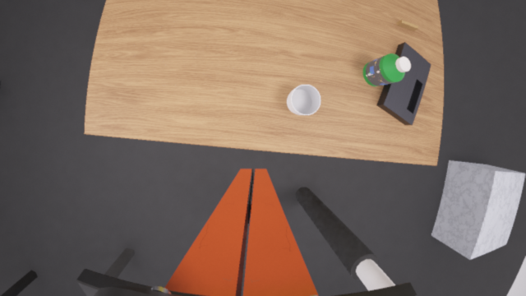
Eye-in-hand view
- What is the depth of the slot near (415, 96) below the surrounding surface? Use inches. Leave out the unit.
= 0.9
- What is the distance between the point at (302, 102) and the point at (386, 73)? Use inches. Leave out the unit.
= 7.7
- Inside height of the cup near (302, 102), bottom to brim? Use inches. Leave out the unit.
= 2.0
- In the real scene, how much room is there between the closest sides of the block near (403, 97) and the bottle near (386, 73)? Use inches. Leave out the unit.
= 0.3
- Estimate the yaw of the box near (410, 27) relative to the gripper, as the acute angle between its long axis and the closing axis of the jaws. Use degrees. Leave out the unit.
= 2
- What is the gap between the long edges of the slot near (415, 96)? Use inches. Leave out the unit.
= 1.0
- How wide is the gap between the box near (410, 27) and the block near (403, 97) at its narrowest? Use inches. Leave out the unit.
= 2.3
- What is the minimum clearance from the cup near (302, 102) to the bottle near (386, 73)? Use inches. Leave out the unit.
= 5.8
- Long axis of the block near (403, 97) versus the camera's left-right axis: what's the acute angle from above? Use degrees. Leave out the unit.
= 64
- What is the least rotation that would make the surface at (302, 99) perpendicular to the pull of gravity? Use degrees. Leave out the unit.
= 0
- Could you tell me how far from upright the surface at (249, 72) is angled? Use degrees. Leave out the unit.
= 90
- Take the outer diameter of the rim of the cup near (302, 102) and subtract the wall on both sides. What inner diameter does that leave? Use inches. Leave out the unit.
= 2.3
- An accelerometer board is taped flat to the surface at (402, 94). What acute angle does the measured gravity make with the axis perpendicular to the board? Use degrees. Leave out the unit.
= 0
